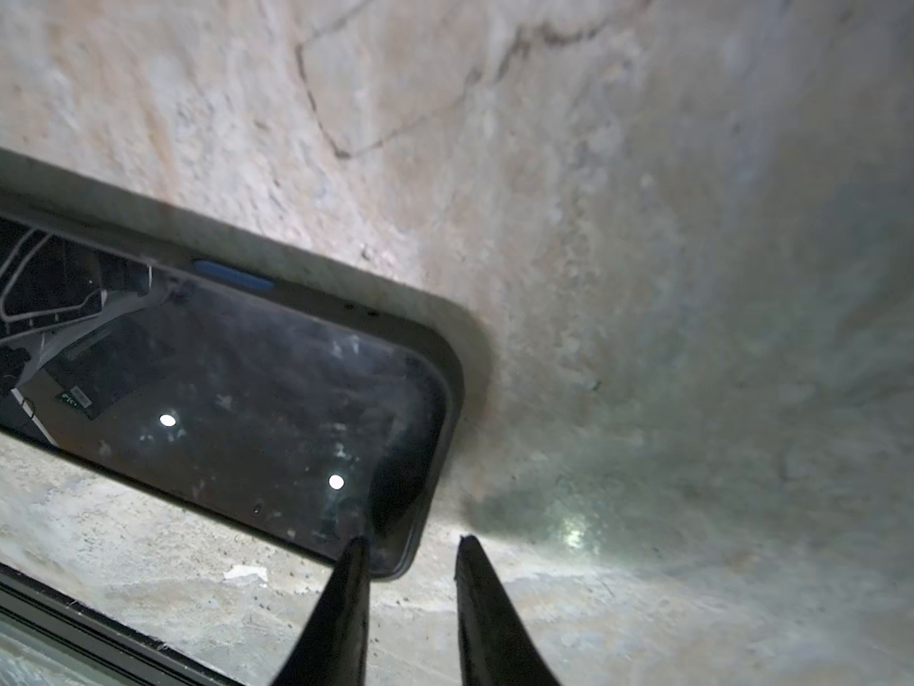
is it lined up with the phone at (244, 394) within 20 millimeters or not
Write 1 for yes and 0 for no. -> 0
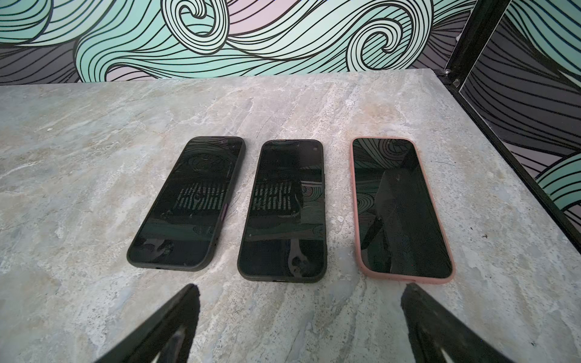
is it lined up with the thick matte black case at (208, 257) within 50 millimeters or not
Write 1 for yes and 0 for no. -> 0
